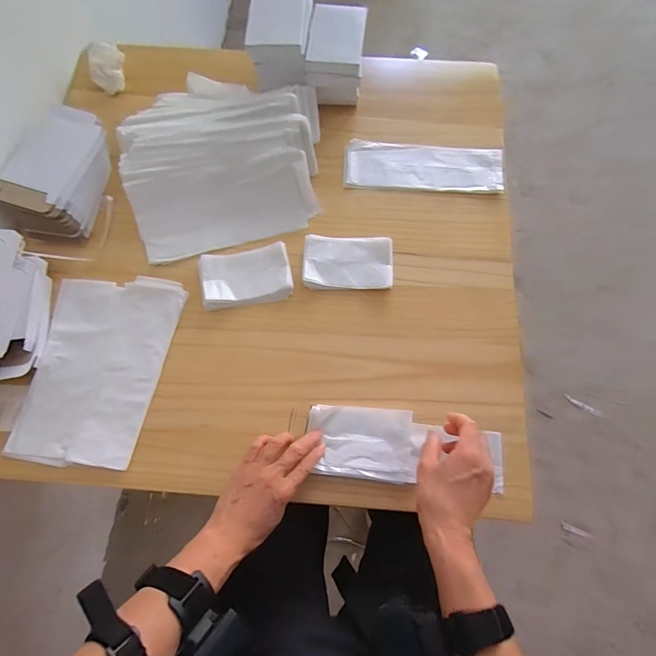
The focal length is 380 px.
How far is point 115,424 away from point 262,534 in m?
0.246

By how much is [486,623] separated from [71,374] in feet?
1.790

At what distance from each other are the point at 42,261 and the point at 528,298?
3.600 ft

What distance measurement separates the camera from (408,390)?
50.7cm

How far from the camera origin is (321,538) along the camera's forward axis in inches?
20.81

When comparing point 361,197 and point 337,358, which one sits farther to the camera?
point 361,197

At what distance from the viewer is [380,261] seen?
55.7 cm

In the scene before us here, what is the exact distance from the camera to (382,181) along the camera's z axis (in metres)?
0.609

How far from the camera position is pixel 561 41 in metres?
1.236

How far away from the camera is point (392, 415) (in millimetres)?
489

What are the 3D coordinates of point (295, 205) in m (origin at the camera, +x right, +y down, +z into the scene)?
(-0.050, -0.188, 0.584)

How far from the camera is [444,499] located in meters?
0.355

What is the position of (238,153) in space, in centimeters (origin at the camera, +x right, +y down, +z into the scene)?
(-13.2, -25.7, 56.0)

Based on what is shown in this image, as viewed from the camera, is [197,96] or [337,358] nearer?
[337,358]

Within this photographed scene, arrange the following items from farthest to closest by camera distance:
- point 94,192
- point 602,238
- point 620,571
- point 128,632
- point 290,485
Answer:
point 602,238, point 620,571, point 94,192, point 290,485, point 128,632

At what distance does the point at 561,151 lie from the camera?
1146 millimetres

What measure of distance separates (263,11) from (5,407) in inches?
26.66

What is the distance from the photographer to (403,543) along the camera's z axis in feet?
1.549

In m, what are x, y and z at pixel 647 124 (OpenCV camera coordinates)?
(1.013, -0.644, 1.207)

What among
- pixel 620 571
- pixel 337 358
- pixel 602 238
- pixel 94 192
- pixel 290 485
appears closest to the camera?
pixel 290 485

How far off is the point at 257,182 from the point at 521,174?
3.269 ft

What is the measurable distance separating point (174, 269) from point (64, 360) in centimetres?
19.3

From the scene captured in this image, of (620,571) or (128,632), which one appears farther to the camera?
(620,571)
